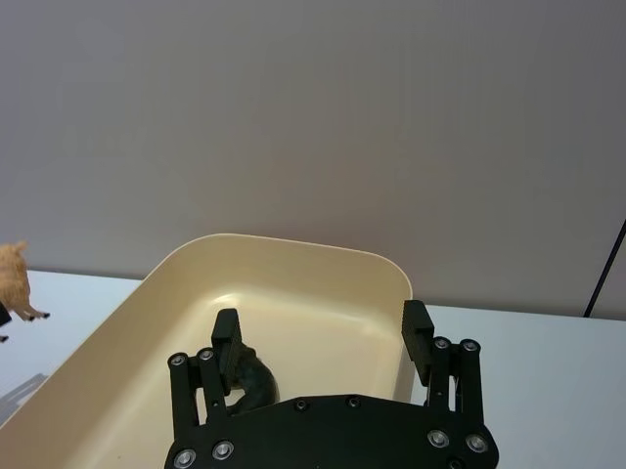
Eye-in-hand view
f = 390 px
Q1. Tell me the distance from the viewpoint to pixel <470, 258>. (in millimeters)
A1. It's about 349 mm away.

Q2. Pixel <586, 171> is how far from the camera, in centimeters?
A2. Somewhere near 27.1 cm.

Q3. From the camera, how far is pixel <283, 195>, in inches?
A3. Depth: 13.9 in.

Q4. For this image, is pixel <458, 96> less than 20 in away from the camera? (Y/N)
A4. Y

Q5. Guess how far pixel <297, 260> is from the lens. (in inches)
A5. The camera is 15.2 in from pixel <297, 260>.

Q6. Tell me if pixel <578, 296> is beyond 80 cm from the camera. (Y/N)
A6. N

